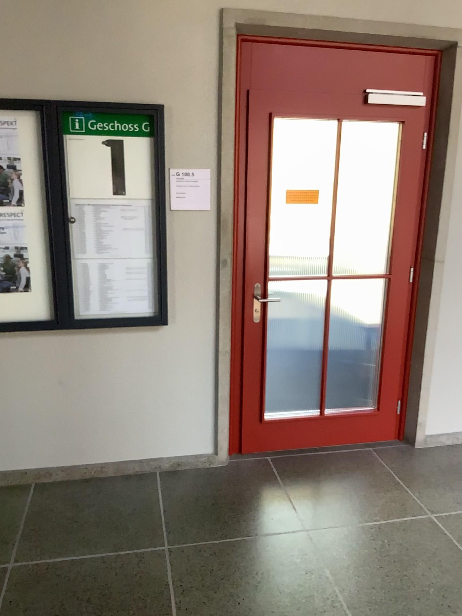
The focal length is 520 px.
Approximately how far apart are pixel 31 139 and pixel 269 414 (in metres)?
2.01

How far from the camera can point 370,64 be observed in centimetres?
283

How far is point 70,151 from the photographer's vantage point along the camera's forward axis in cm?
253

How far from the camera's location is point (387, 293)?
3141 millimetres

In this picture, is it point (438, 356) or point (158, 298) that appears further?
point (438, 356)

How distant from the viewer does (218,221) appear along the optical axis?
2.82 m

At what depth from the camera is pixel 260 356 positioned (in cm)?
304

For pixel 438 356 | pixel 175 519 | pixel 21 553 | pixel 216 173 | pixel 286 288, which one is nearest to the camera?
pixel 21 553

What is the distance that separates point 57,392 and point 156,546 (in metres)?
0.98

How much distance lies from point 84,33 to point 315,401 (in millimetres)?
2376

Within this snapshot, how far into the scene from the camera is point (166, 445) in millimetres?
3016

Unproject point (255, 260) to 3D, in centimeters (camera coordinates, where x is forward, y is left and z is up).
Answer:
(292, -14, 23)

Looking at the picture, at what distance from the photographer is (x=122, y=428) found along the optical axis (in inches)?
116

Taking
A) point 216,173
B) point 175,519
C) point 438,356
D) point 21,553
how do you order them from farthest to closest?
point 438,356, point 216,173, point 175,519, point 21,553

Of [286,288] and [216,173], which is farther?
[286,288]

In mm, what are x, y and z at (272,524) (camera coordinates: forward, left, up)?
(2527, -205, -1095)

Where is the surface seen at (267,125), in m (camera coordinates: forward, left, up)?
(2.77, -0.20, 0.95)

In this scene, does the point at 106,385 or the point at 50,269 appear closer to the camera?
the point at 50,269

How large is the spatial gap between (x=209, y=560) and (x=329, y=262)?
5.56ft

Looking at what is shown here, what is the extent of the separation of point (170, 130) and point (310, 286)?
117 centimetres

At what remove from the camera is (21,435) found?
2834 millimetres

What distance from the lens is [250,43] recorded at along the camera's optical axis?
2666mm

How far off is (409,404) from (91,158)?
2.42 metres
